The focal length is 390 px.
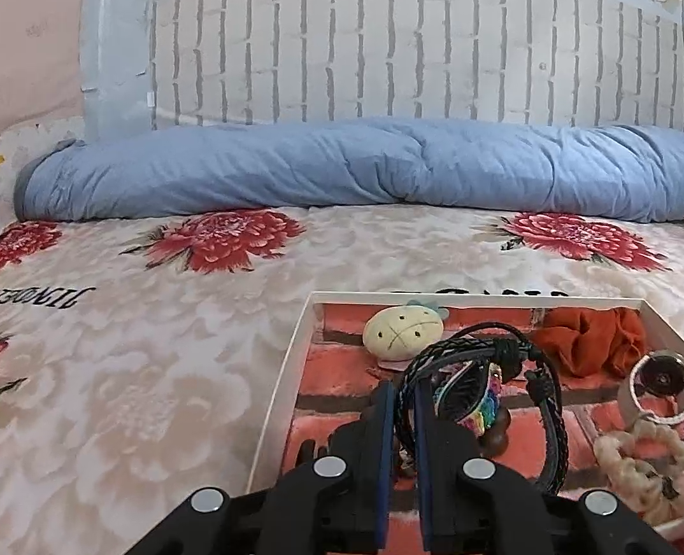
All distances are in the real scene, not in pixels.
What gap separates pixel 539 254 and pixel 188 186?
0.618 metres

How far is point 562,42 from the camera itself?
2.872ft

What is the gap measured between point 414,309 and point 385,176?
17.45 inches

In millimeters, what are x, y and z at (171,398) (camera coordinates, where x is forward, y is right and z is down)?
(268, -131, 88)

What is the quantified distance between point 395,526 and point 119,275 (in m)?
0.472

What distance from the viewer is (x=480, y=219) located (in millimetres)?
634

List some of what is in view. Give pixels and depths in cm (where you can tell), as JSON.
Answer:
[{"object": "white tray", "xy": [276, 400], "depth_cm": 22.4}, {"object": "orange scrunchie", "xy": [595, 339], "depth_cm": 25.3}, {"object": "cream plush clip", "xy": [404, 330], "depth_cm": 27.2}, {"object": "white bangle", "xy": [658, 393]}, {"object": "cream scrunchie", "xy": [639, 463], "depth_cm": 15.2}, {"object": "rolled blue quilt", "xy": [404, 170], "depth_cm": 67.6}]

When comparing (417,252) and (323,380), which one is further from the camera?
(417,252)

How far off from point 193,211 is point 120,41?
82.1 cm

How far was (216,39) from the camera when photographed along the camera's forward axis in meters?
0.972

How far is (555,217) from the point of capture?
650mm

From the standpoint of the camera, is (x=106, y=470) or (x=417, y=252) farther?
(x=417, y=252)

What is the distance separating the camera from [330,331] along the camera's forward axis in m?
0.342

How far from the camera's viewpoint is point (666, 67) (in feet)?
2.710

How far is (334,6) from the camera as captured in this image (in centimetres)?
91.5

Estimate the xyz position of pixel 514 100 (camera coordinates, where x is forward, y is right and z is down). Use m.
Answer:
(0.977, 0.477, -0.522)

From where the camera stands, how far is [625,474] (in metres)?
0.150

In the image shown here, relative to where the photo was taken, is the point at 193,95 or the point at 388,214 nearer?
the point at 388,214
